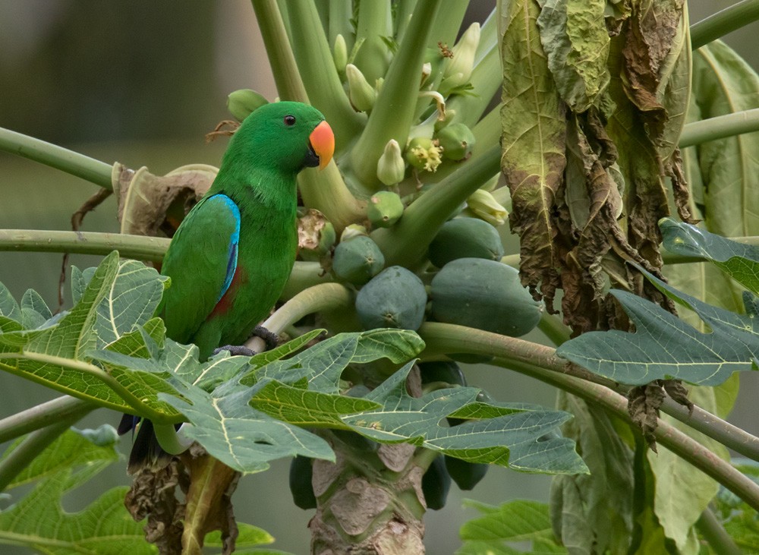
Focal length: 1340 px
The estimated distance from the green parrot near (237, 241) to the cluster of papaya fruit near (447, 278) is 0.254 m.
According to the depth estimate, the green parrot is 1.354 m from the camera.
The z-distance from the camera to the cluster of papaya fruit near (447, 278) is 1.209 m.
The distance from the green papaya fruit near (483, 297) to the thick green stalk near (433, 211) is 0.089 m.
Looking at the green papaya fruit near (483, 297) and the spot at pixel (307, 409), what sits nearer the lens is the spot at pixel (307, 409).
